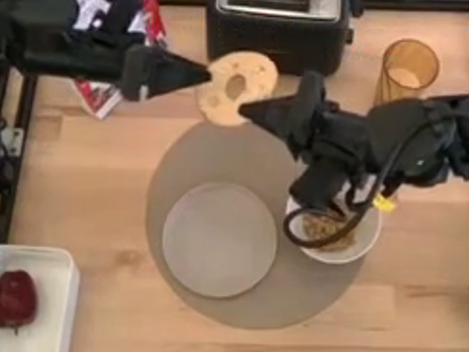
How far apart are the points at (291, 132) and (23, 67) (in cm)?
30.2
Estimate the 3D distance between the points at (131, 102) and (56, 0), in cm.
12.1
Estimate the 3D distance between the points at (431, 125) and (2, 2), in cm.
40.9
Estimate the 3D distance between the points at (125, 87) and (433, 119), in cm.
29.3
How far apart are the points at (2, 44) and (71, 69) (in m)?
0.075
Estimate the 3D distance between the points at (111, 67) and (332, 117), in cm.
24.3
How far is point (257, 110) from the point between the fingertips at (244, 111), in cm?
2.0
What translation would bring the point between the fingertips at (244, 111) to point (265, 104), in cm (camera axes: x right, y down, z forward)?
2.3, -0.9, -1.5
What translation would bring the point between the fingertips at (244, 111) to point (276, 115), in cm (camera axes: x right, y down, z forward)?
3.5, 0.4, -2.6
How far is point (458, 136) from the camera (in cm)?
58.9
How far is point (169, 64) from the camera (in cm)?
65.7
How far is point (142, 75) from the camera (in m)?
0.604
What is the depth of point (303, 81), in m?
0.574
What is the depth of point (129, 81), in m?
0.603
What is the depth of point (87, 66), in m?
0.658
